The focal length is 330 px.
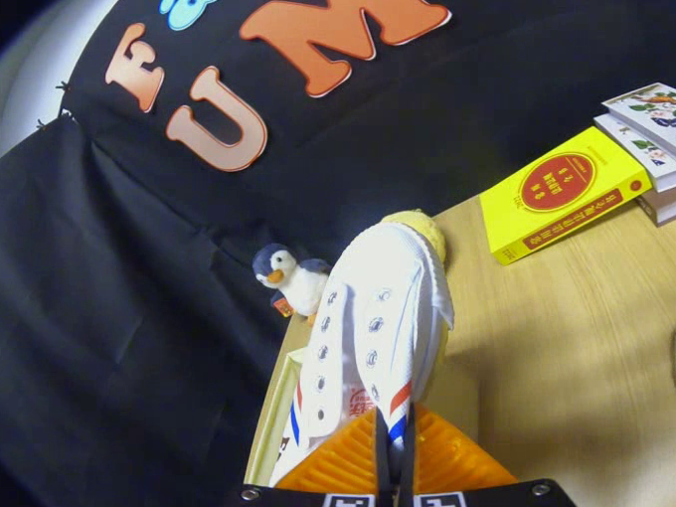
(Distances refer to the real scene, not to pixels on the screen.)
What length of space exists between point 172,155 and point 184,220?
0.28m

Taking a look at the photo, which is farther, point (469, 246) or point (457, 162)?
point (457, 162)

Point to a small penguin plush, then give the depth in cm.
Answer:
[290,277], 68.8 cm

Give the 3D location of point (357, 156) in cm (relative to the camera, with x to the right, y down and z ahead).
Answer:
(3.9, -26.6, 74.9)

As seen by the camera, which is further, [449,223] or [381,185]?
[381,185]

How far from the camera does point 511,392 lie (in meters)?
0.30

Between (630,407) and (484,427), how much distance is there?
16.8 cm

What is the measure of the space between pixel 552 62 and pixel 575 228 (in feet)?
1.37

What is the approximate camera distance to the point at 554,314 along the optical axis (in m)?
0.33

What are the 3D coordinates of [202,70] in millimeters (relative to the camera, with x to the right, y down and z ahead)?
(-378, -544, 667)

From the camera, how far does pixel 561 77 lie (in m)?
0.45

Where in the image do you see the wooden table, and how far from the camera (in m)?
[572, 340], 0.286 m

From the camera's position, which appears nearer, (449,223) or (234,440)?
(449,223)

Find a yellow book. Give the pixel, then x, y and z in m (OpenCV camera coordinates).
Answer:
(559,193), at (0.310, -0.106, 0.383)

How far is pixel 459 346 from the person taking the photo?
0.41 meters

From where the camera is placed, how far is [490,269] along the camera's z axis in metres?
0.46

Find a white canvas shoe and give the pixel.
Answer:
(375, 320)

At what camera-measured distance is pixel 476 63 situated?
49.8 centimetres

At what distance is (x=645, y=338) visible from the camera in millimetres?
211

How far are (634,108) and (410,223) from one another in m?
0.47

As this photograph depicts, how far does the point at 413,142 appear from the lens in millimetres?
680
